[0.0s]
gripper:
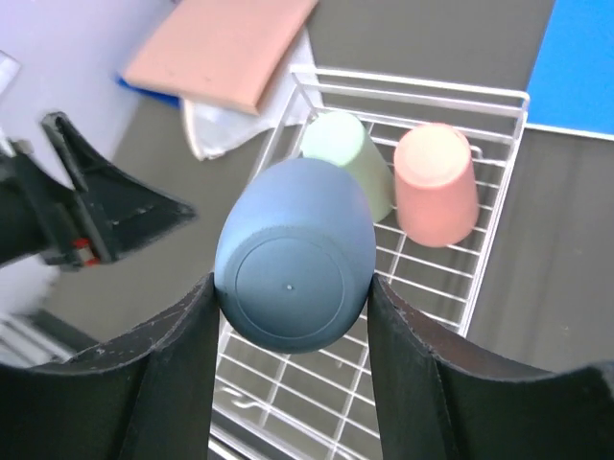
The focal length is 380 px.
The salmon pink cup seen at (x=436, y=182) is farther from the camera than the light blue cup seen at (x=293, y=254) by 0.17 m.
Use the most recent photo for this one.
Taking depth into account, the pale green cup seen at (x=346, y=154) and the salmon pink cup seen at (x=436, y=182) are 0.08 m apart.
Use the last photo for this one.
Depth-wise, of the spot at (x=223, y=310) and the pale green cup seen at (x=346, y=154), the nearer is the spot at (x=223, y=310).
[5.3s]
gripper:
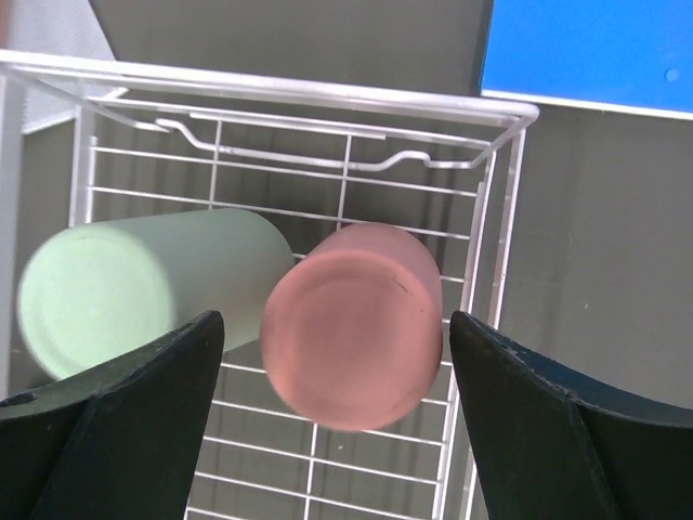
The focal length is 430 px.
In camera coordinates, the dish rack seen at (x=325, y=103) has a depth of 0.21 m.
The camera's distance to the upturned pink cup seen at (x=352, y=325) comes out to 0.13 m.
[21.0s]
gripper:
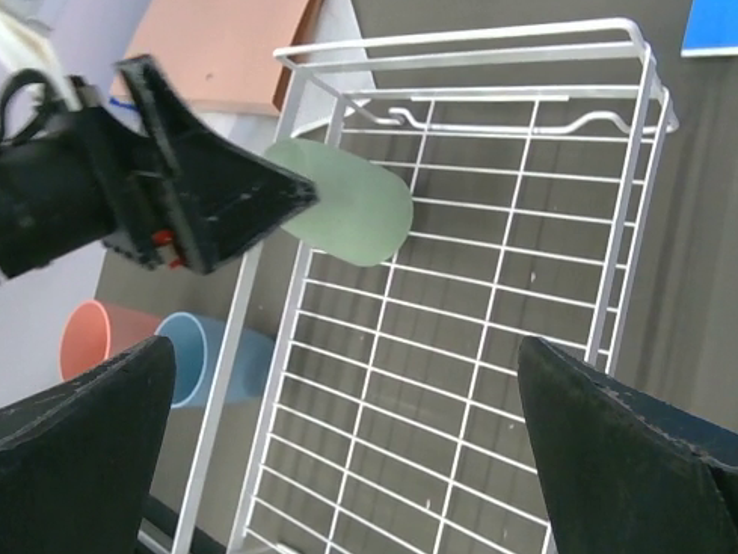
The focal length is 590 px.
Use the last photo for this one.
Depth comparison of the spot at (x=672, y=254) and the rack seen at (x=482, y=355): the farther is the rack seen at (x=482, y=355).
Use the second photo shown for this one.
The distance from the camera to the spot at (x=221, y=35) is 0.31 m.
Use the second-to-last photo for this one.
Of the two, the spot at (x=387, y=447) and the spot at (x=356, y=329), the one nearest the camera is the spot at (x=356, y=329).
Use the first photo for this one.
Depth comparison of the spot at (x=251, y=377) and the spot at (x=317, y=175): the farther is the spot at (x=251, y=377).
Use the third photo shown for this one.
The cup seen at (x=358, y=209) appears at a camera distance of 0.39 m.
